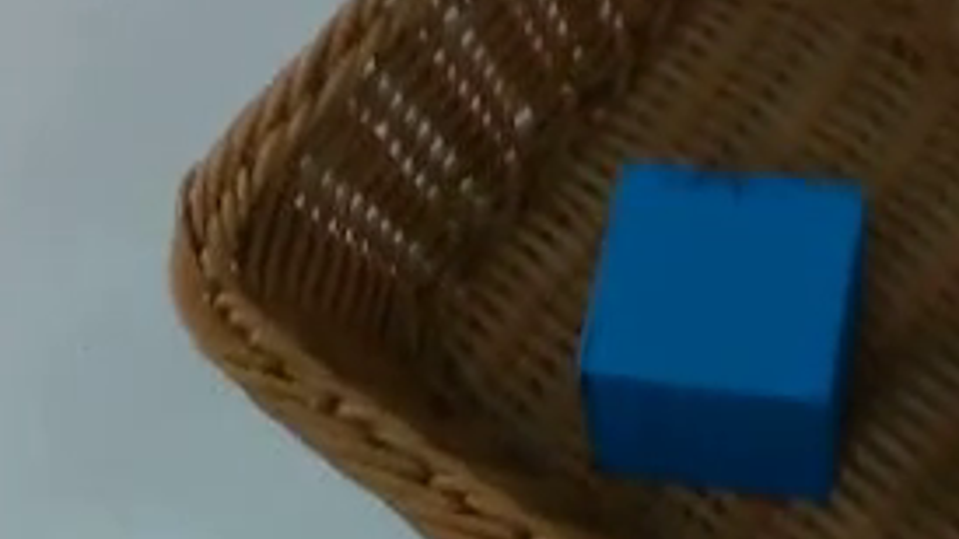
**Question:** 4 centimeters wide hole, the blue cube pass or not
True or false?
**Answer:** False

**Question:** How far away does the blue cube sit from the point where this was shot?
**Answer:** Its depth is about 41.2 centimeters.

